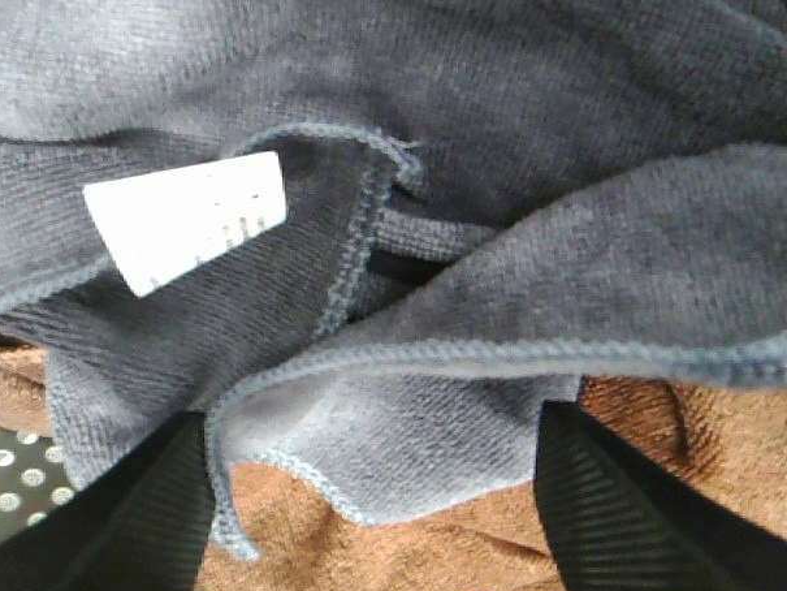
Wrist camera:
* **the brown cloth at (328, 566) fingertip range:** 6.3 cm
